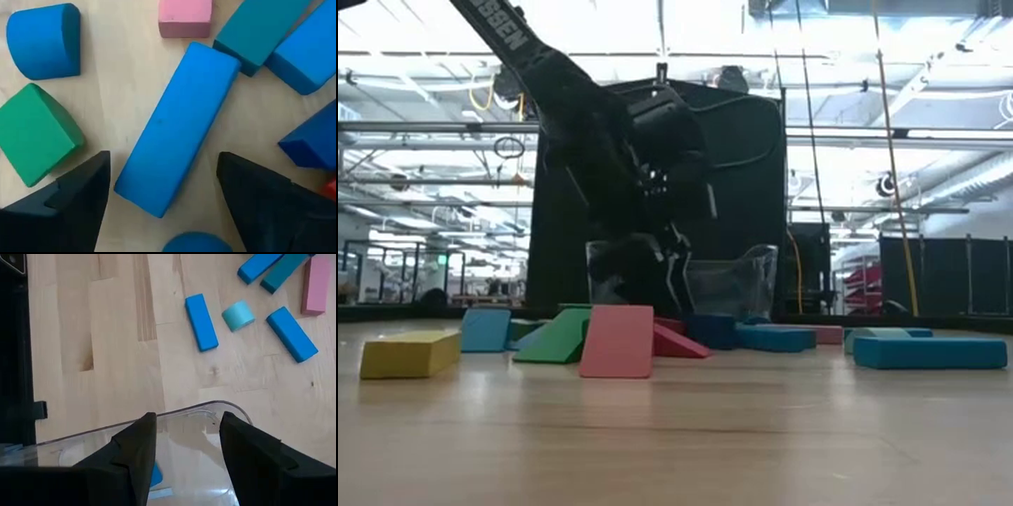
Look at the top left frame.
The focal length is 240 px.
How far must you still advance to be level with the teal bar at pixel (x=260, y=23)?
0.5 inches
The green block at pixel (x=33, y=132) on the left side of the tool?
(A) No
(B) Yes
B
what sideways move puts the gripper in line with the pink block at pixel (x=185, y=11)?
right by 0.3 inches
What distance lies between the long blue bar at pixel (x=177, y=125) and the tips of the gripper?
(A) 0.9 inches
(B) 4.2 inches
(C) 1.9 inches
(D) 9.2 inches
A
